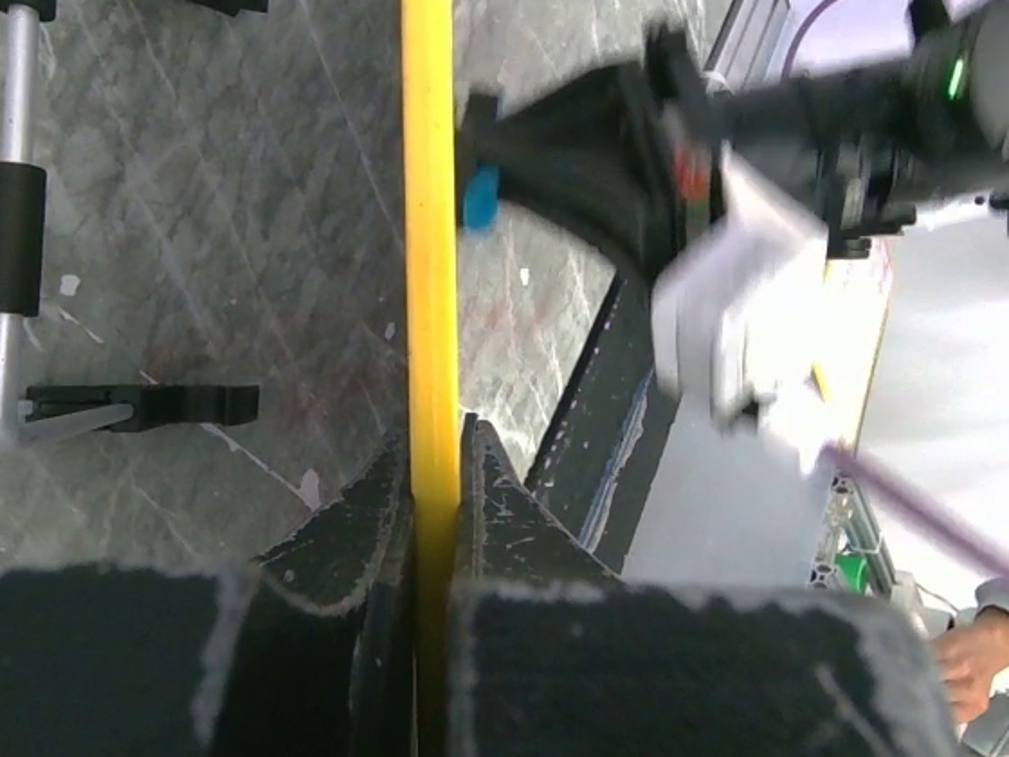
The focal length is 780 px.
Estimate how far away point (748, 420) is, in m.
0.226
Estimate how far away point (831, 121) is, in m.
0.266
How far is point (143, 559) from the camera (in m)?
0.274
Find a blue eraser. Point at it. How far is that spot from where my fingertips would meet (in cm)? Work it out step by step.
Where the fingertips would meet: pixel (456, 433), depth ≈ 14.9 cm
Blue eraser: pixel (481, 193), depth ≈ 31.7 cm
Forward = object depth − fingertip depth = 31.7 − 14.9 = 16.8 cm
Right of the fingertips ≈ 0.4 cm
Down from the fingertips ≈ -7.8 cm
Total distance = √(forward² + right² + down²) = √(16.8² + 0.4² + (-7.8)²) = 18.5 cm
